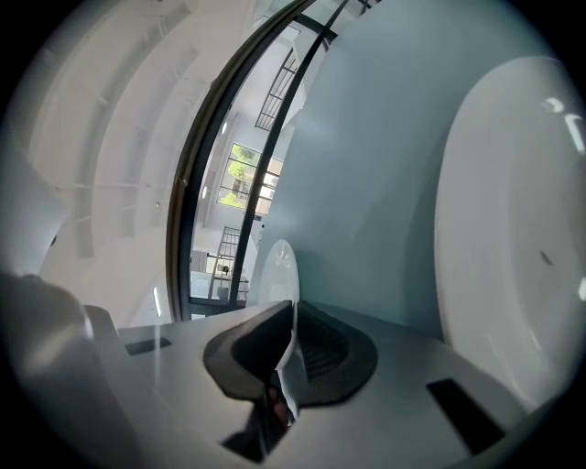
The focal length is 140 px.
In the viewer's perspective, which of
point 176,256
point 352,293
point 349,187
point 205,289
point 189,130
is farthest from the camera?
point 205,289

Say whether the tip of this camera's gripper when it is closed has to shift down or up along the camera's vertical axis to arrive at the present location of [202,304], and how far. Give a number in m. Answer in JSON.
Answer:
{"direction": "down", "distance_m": 0.213}

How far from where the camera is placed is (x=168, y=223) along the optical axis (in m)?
0.318

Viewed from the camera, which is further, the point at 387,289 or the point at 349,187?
the point at 349,187

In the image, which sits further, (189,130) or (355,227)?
(189,130)

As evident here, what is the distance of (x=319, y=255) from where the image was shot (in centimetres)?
12.6

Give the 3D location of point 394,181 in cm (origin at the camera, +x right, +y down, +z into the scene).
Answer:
(6.2, -3.3, 7.3)

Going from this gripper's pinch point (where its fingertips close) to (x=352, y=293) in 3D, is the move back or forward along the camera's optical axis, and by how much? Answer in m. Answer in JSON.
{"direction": "back", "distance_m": 0.020}

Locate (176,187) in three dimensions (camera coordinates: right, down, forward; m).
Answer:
(-0.327, -0.130, 0.301)

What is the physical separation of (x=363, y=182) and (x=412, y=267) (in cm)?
6.8

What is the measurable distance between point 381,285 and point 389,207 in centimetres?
4.7

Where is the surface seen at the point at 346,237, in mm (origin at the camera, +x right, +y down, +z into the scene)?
(39, 2, 102)

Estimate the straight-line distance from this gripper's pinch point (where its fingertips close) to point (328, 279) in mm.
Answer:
38

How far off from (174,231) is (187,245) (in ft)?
0.186

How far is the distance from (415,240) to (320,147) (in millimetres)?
158

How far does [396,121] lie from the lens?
71mm

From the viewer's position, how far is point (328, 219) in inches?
4.92

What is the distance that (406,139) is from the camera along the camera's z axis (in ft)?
0.216

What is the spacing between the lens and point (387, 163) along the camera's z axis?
0.256 feet

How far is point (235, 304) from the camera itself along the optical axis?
1.603ft

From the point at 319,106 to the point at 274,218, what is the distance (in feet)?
0.754

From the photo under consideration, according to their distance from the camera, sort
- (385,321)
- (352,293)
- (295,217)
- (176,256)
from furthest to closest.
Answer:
(176,256), (295,217), (352,293), (385,321)

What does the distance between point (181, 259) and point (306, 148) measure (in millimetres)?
456

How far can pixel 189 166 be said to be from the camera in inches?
11.73

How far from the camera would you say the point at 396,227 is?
6.9cm

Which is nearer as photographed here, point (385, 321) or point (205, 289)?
point (385, 321)

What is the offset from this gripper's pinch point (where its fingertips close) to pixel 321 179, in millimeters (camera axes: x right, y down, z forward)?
(37, -114, 40)
